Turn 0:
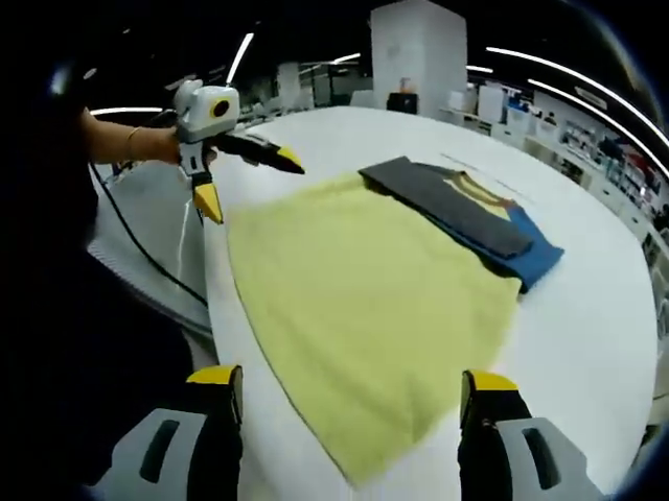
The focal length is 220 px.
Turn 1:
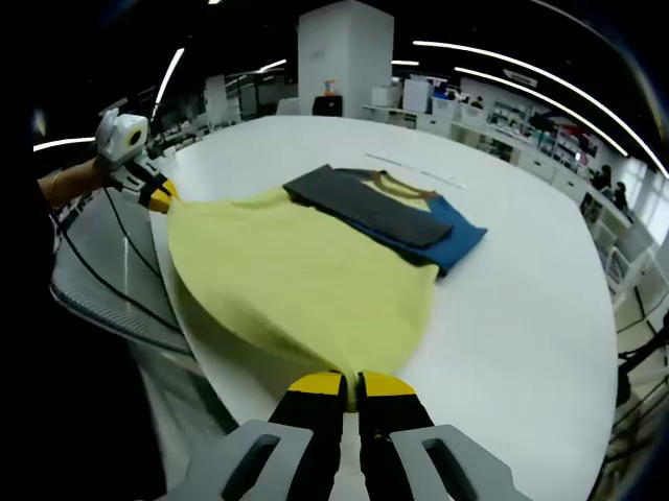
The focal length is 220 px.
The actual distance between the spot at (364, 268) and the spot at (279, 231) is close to 123 mm.
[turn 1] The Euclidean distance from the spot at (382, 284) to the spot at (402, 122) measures 3753 mm.
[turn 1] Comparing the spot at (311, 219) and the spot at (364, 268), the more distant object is the spot at (311, 219).
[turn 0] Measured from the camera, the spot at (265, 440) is 114 mm away.
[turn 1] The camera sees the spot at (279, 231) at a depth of 276 mm.
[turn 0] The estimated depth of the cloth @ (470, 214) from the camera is 275 mm.
